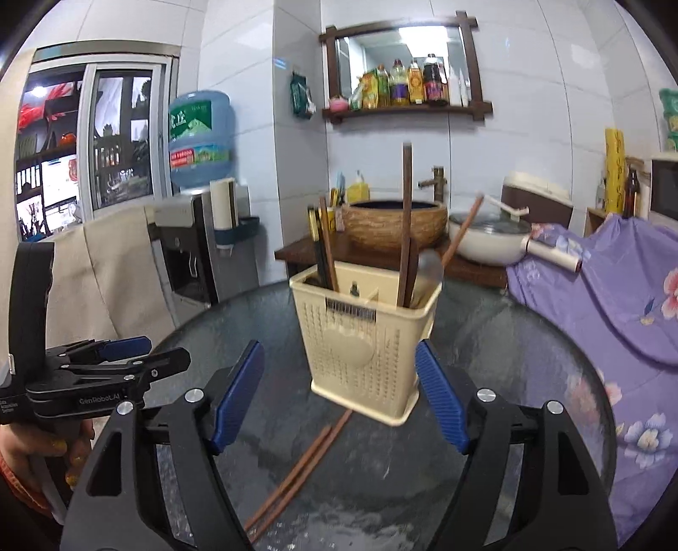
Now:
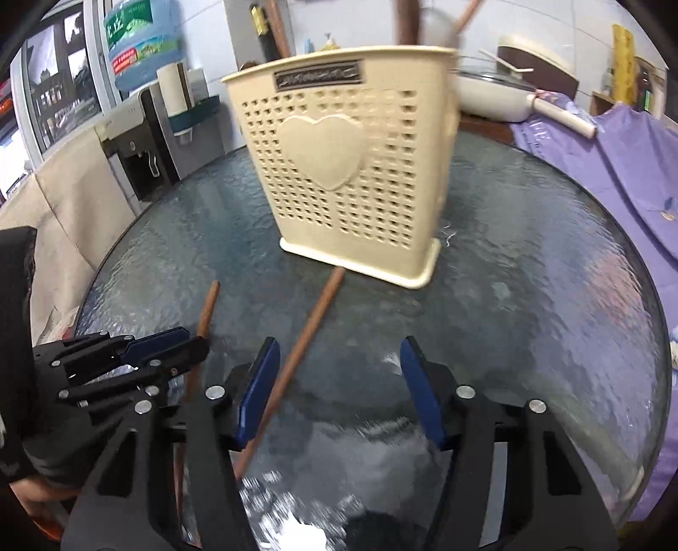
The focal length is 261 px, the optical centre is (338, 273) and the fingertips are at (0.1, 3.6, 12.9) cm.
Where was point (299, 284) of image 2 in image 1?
[320, 414]
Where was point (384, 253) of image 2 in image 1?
[379, 404]
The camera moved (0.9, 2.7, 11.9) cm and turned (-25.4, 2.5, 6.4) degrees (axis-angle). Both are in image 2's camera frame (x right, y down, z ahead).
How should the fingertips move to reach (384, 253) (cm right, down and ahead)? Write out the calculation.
In image 1: (379, 404)
Lens distortion: too large to triangulate
Depth ≈ 17.6 cm
Right of the camera = (x - centre x) * depth / focal length = (384 - 338) * 17.6 / 261 = 3.1 cm
Down from the camera = (y - centre y) * depth / focal length = (253 - 273) * 17.6 / 261 = -1.3 cm
From the fingertips = (right, down, depth) - fingertips = (3.1, -1.3, 17.6) - (0.1, 3.6, 12.9) = (3.0, -4.9, 4.7) cm
Between the fingers? no
